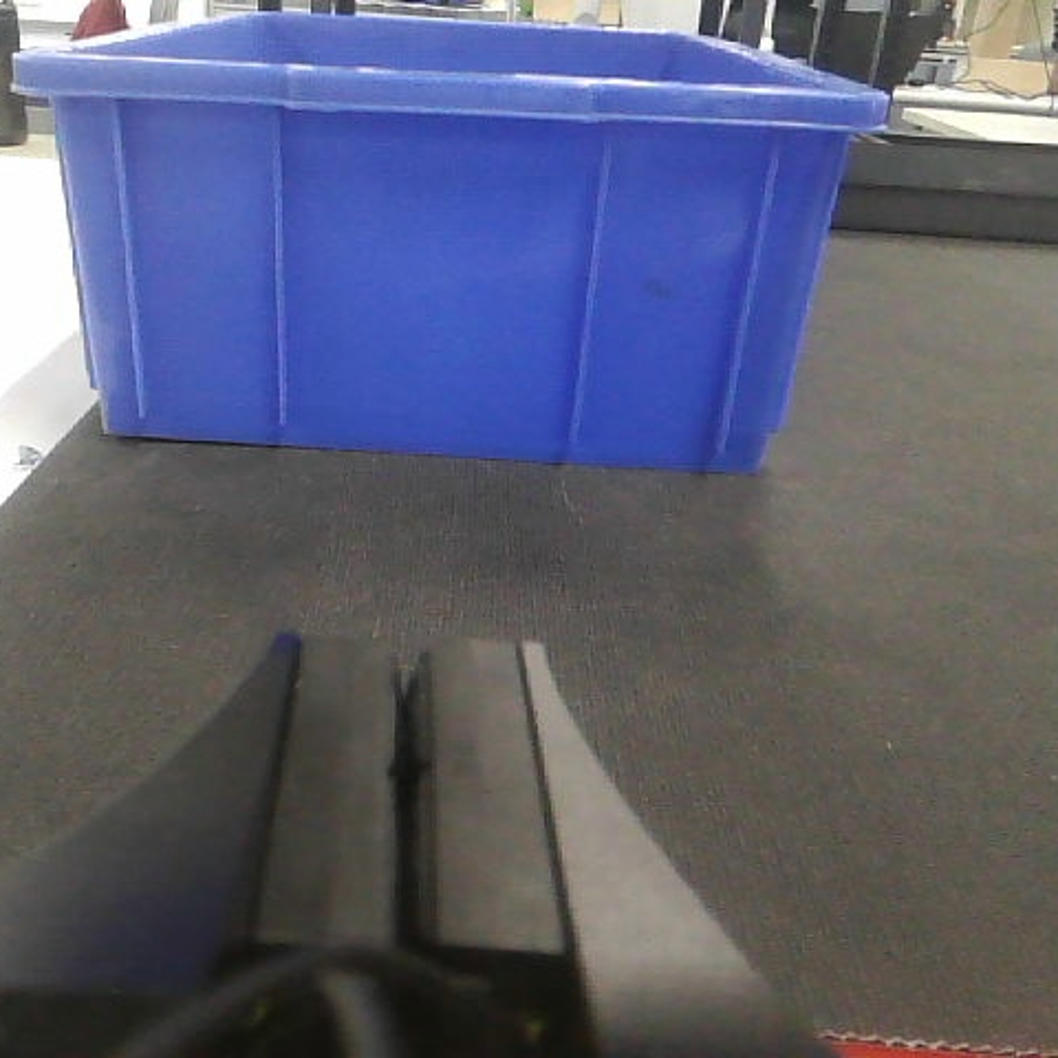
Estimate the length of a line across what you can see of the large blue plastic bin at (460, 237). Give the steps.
True size ≈ 32.6 cm
Endpoints: (68, 214), (819, 259)
Size in pixels = sqrt((819 - 68)^2 + (259 - 214)^2) = 752 px
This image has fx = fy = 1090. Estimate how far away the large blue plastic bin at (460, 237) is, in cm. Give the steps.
Distance from the camera = focal length * true size / size in pixels = 1090 * 32.6 / 752 = 47.3 cm
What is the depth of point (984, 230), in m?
1.090
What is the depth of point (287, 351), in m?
0.496
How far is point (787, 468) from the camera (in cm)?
52.4
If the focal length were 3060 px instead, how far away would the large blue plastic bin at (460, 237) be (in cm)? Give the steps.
Distance from the camera = focal length * true size / size in pixels = 3060 * 32.6 / 752 = 132.7 cm
